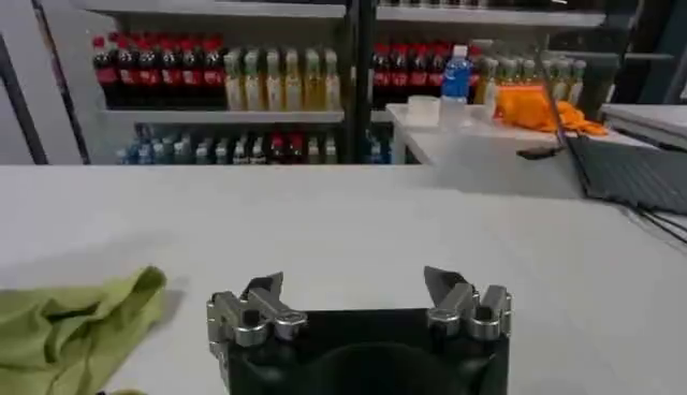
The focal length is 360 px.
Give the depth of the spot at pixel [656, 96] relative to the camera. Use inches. Approx. 88.9 in
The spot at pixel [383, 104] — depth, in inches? Approx. 52.7 in
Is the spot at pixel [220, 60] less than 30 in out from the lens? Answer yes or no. No
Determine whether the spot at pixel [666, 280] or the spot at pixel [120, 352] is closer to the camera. The spot at pixel [120, 352]
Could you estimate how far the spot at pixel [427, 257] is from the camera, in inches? Approx. 16.5 in
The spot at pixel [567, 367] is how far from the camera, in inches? Approx. 11.3 in
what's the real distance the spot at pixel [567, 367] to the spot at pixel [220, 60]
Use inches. Approx. 52.5 in
